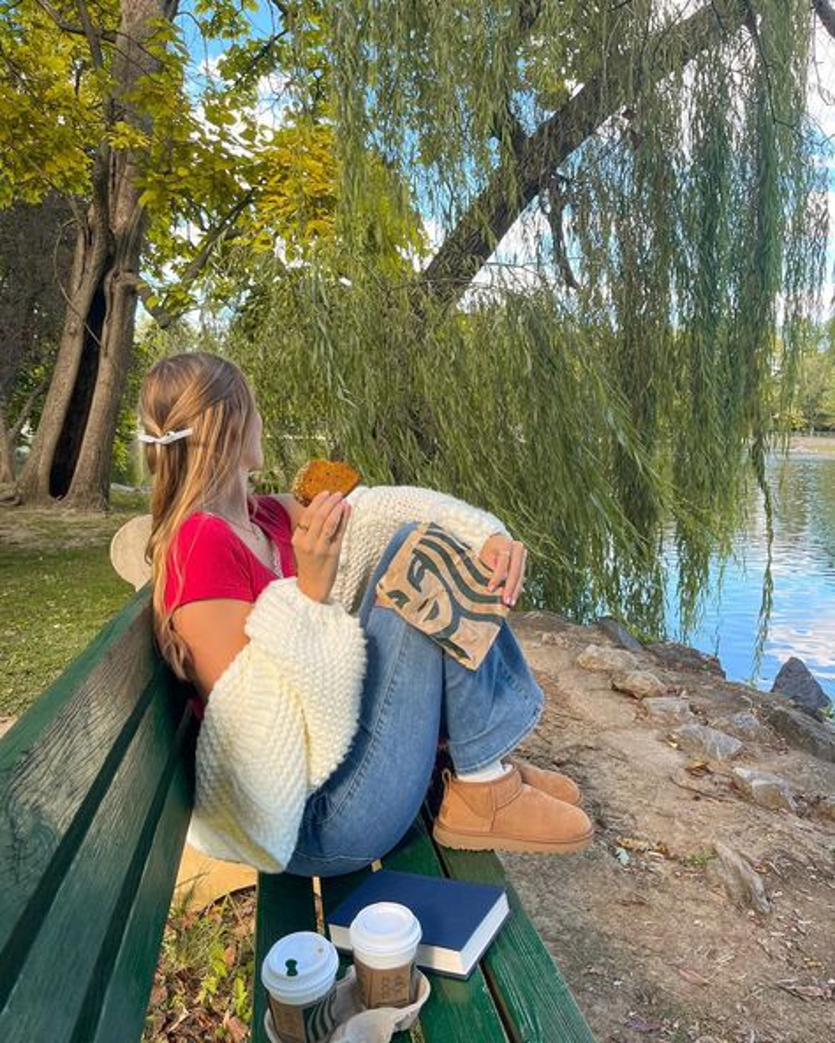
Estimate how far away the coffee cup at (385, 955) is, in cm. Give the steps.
Edges: (385, 901), (385, 1008)
Physical size ≈ 15.7 cm
Size in pixels = 1008 - 901 = 107 px
Focal length ≈ 940 px
Distance from the camera = focal length * physical size / size in pixels = 940 * 15.7 / 107 = 137.9 cm
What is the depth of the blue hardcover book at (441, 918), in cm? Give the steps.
Edges: (339, 903), (494, 939)
Physical size ≈ 27.6 cm
Size in pixels = sqrt((494 - 339)^2 + (939 - 903)^2) = 159 px
Distance from the camera = focal length * physical size / size in pixels = 940 * 27.6 / 159 = 163.2 cm
